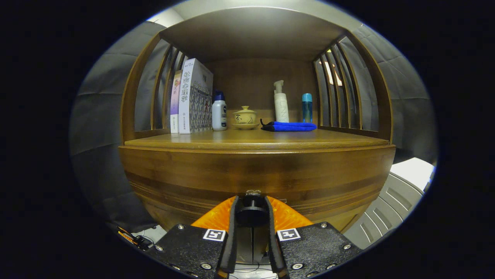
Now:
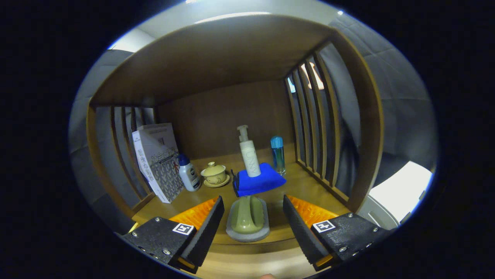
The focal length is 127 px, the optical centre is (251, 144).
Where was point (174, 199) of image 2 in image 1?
[195, 133]
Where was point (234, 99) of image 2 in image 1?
[272, 67]
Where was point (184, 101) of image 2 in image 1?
[227, 62]
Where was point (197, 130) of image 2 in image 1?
[233, 84]
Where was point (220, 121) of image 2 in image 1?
[257, 81]
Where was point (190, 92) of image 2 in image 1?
[236, 54]
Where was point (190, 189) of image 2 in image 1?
[216, 127]
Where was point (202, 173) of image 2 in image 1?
[234, 112]
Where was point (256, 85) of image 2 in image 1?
[291, 62]
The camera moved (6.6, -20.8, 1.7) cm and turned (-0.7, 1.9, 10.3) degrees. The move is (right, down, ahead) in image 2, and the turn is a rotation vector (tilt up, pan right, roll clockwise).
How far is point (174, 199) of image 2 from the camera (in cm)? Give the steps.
In image 1: (195, 133)
Lens distortion: too large to triangulate
Depth ≈ 30.3 cm
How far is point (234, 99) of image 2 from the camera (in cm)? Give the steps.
In image 1: (272, 67)
Lens distortion: too large to triangulate
Depth ≈ 42.8 cm
